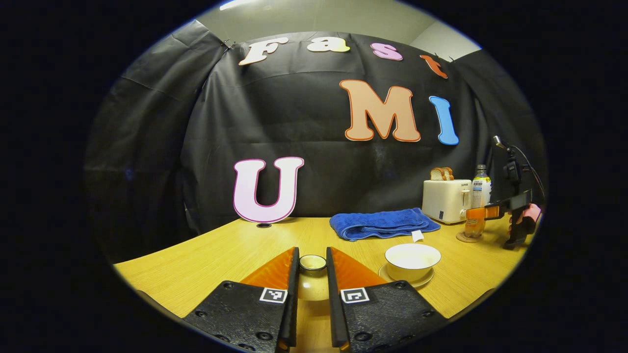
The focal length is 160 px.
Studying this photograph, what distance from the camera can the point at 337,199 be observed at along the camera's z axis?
609 millimetres

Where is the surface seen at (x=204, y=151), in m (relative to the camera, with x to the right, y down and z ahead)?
(-0.439, -0.124, 0.516)

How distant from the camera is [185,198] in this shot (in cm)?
48.4

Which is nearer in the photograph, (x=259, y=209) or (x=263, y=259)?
(x=263, y=259)

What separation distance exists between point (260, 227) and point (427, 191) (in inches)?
25.12

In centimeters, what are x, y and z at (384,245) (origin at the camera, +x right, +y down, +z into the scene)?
(16.6, 17.7, 30.8)

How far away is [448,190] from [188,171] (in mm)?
934

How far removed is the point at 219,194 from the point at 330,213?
45.9 cm

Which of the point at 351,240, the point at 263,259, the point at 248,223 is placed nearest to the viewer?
the point at 263,259

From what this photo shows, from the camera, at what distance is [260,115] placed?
0.577 meters

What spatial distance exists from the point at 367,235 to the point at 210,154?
2.110 ft

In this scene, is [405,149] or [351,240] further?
[405,149]

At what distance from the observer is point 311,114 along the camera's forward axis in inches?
22.48

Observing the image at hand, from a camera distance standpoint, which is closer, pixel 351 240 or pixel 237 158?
pixel 351 240

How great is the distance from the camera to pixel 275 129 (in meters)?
0.585

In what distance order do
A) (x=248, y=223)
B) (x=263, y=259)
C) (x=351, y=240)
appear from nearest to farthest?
(x=263, y=259)
(x=351, y=240)
(x=248, y=223)

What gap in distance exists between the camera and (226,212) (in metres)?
0.547

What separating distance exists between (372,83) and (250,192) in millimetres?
729

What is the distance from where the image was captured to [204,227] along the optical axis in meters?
0.517

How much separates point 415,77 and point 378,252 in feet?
2.976

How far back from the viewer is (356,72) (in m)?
0.550

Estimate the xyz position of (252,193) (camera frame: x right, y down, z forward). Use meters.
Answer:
(-0.220, 0.064, 0.536)

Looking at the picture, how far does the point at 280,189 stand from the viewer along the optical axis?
0.569 meters
